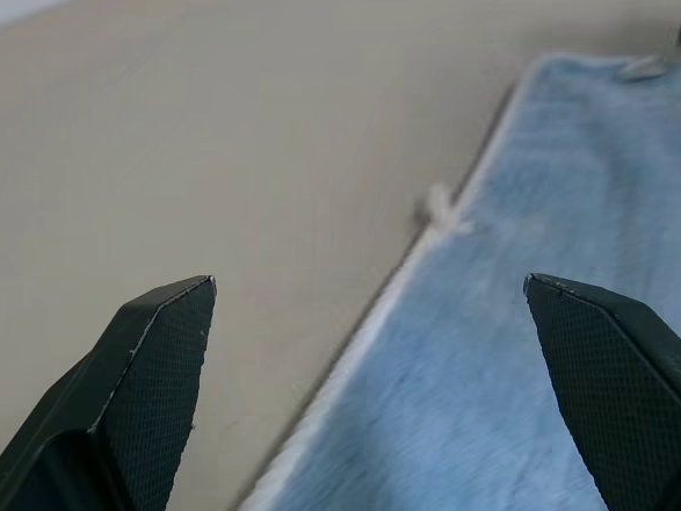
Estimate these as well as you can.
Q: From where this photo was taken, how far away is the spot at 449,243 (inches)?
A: roughly 8.4 in
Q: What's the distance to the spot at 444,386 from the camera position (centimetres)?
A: roughly 16.4 cm
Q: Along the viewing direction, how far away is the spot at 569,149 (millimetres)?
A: roughly 266 mm
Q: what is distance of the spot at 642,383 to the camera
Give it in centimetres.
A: roughly 6.5 cm
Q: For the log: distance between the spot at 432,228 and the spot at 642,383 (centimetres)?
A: roughly 16.2 cm
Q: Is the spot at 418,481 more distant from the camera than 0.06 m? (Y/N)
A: Y
